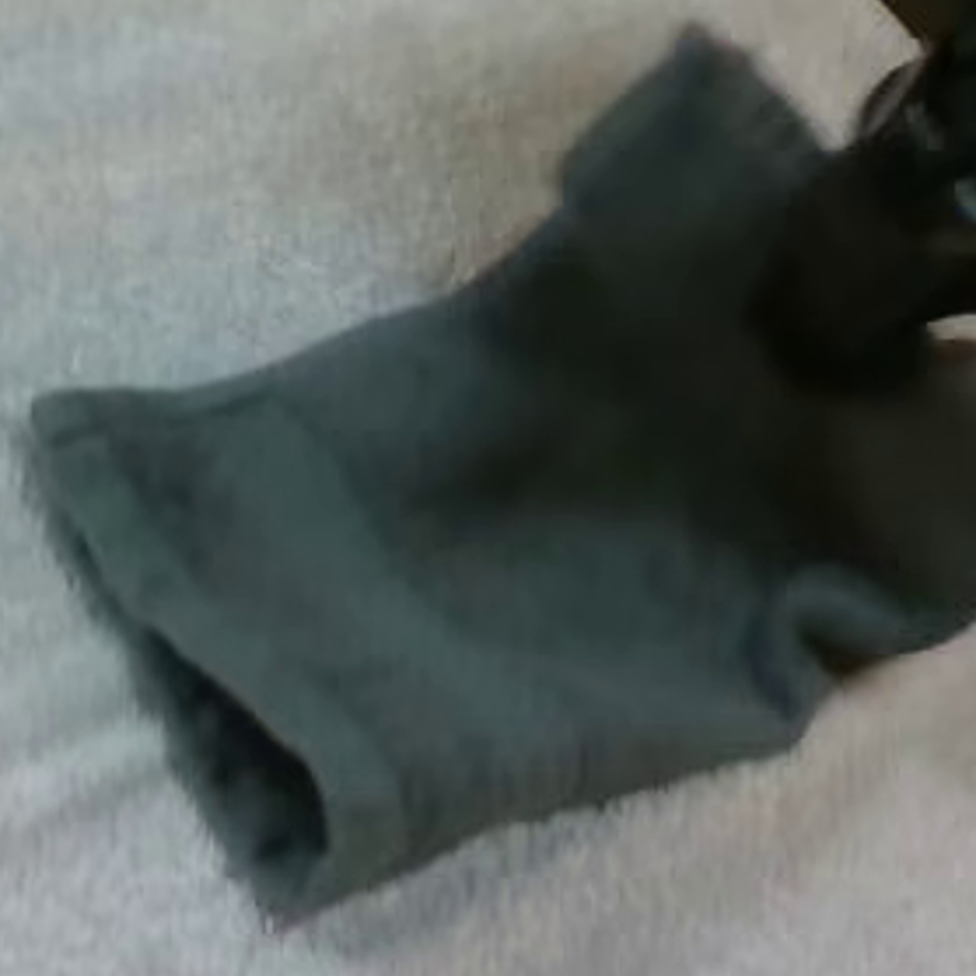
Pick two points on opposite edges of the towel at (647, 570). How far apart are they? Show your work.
True span ≈ 13.3 cm
Edges: (482, 277), (752, 755)
Apparent span = √((752 - 482)² + (755 - 277)²) = 549 px
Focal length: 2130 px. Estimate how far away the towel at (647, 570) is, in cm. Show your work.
Depth = focal length × true span / apparent span = 2130 × 13.3 / 549 = 51.6 cm
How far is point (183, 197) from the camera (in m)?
0.497
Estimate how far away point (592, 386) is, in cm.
52.3
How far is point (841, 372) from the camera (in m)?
0.503
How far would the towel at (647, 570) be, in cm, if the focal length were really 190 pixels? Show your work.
Depth = focal length × true span / apparent span = 190 × 13.3 / 549 = 4.6 cm
